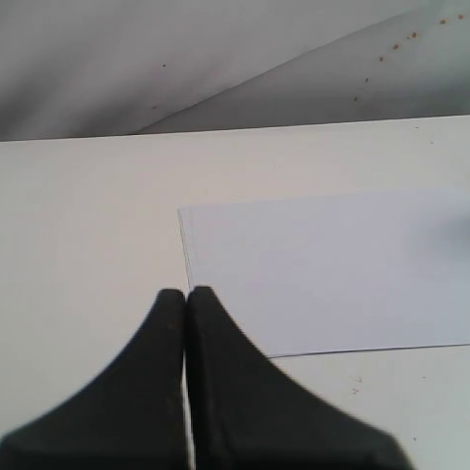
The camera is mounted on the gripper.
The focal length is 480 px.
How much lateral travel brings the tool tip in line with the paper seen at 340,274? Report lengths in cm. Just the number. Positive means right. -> +14.6
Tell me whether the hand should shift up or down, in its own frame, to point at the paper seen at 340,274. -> down
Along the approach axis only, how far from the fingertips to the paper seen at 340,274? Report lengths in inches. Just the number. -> 11.8
